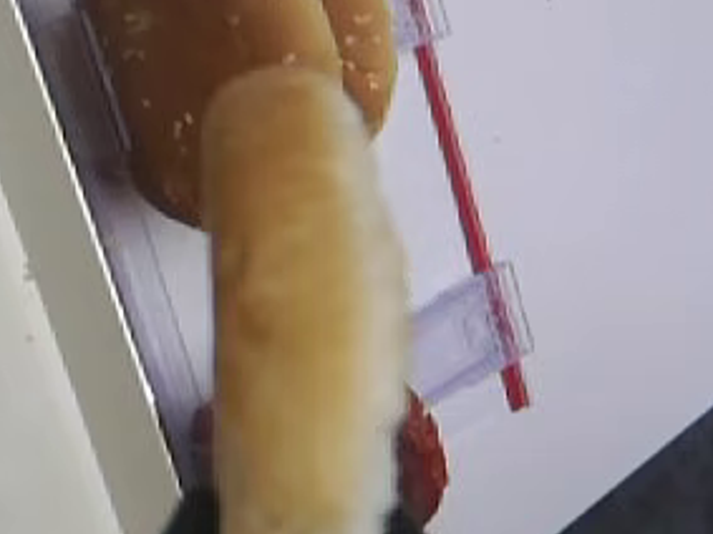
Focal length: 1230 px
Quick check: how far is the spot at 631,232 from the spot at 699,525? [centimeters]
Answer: 137.8
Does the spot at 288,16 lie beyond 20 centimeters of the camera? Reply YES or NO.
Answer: YES.
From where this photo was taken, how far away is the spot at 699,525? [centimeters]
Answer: 182.6
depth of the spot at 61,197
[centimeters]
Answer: 33.0
